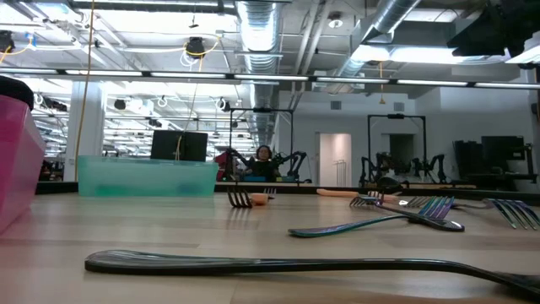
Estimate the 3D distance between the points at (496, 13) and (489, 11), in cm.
1.0
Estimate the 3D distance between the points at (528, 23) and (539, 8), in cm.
2.1
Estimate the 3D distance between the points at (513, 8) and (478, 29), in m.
0.07
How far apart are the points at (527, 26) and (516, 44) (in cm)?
11.3
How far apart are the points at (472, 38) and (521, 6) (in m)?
0.08
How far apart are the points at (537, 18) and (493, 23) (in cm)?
5.4
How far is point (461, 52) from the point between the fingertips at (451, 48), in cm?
2.6
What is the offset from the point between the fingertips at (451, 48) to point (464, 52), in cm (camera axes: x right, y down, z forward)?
2.8, 0.5, 0.7
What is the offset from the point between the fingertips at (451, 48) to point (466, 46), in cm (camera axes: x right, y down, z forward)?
3.0, -0.5, 0.6
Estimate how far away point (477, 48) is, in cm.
49.4
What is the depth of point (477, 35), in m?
0.44
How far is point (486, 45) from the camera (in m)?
0.49
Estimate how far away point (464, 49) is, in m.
0.51
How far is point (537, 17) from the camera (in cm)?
40.7
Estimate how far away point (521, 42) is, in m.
0.47
